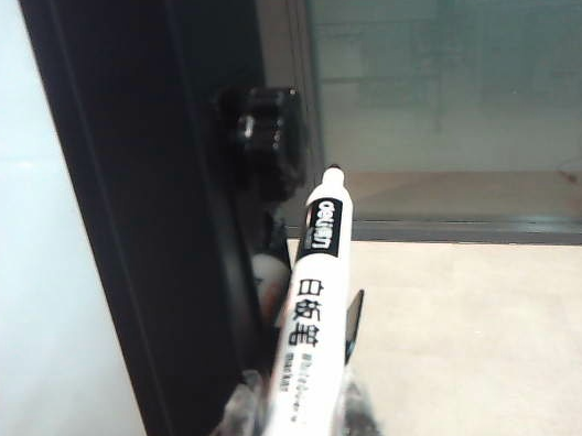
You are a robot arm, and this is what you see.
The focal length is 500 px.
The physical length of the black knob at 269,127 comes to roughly 0.024 m.
